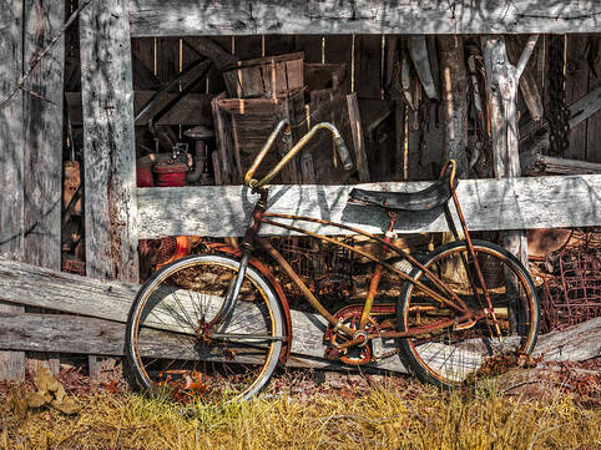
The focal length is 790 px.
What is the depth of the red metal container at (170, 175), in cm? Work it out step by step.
Edge pixels: (152, 171), (187, 171)
Actual span ≈ 29.3 cm
Span in the image = 187 - 152 = 35 px
Distance from the camera = focal length × actual span / span in the image = 790 × 29.3 / 35 = 661.3 cm
